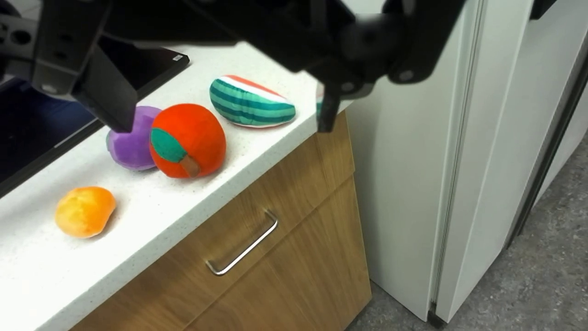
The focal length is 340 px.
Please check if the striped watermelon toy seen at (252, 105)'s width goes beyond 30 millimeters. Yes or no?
yes
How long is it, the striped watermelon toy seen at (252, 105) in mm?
105 millimeters
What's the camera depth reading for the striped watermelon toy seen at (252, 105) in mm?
384 millimeters
